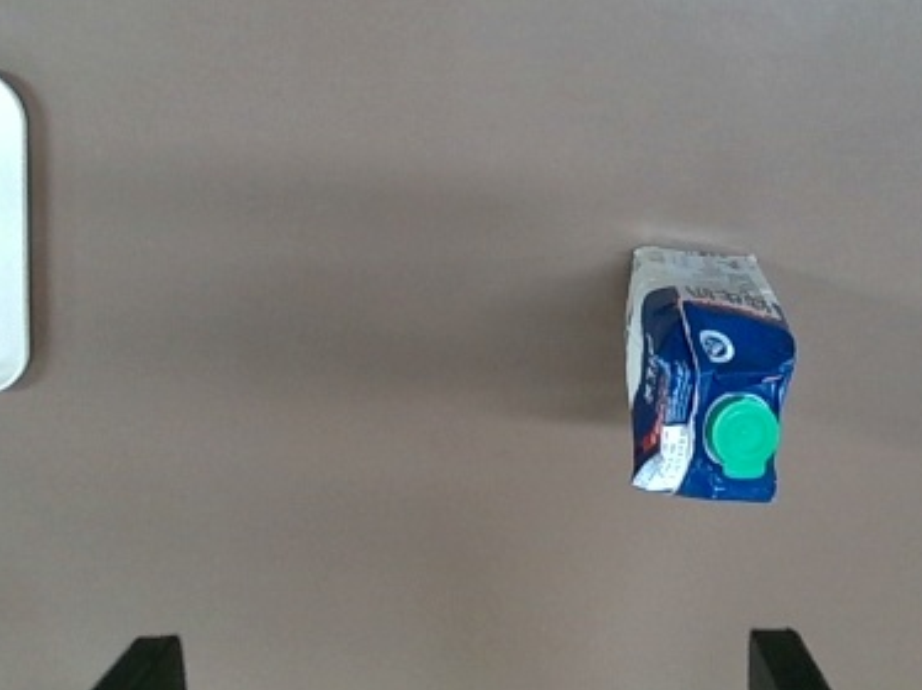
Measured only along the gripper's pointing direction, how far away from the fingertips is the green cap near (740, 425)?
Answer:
Approximately 25.0 centimeters.
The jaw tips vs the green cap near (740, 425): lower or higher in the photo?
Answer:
In the photo, the jaw tips appear lower than the green cap near (740, 425).
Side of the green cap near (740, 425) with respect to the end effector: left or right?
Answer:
The green cap near (740, 425)? right.
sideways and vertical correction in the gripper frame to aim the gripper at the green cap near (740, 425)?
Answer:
It's 10.5 centimeters right and 2.4 centimeters down in the gripper's frame.
